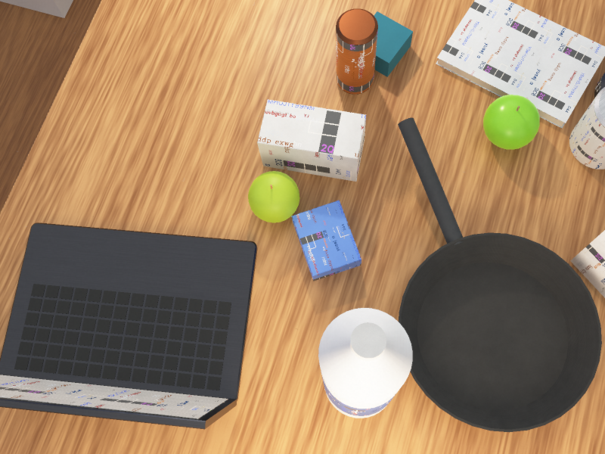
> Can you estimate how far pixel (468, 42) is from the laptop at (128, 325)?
The Euclidean distance from the laptop at (128, 325) to pixel (468, 42) measures 60.7 centimetres.
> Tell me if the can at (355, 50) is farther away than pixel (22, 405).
Yes.
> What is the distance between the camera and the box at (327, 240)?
Looking through the camera, the box at (327, 240) is about 92.3 centimetres away.
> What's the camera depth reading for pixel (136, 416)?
The image puts pixel (136, 416) at a depth of 70.1 centimetres.
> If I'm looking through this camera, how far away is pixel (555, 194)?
The camera's distance to pixel (555, 194) comes out to 95.7 centimetres.
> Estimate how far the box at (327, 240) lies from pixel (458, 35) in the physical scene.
Measured point to point, pixel (458, 35) and the box at (327, 240) are 36.1 centimetres apart.
